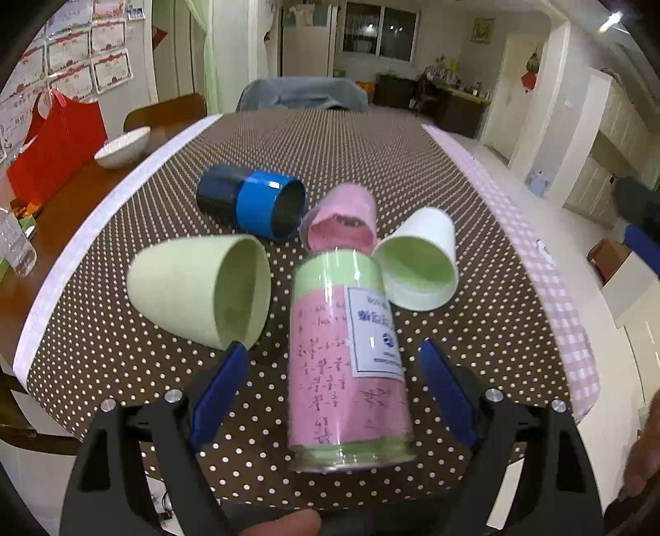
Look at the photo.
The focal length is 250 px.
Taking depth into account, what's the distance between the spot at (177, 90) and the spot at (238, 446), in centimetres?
roughly 254.6 cm
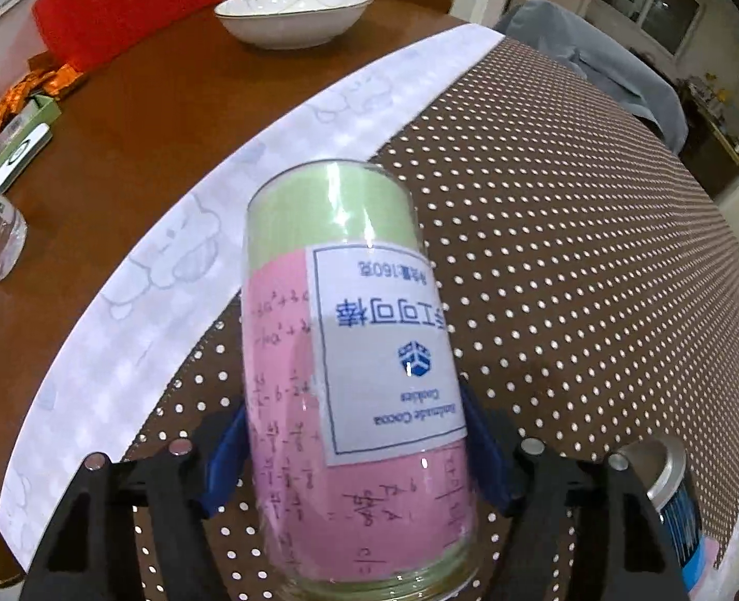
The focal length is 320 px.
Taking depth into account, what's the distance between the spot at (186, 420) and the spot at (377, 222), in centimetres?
roughly 11.6 cm
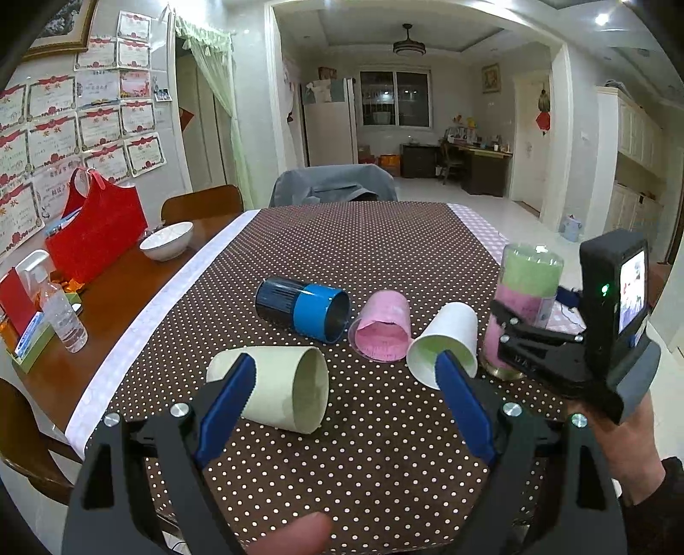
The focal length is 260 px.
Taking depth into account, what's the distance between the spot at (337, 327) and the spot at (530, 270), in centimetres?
roughly 22.2 cm
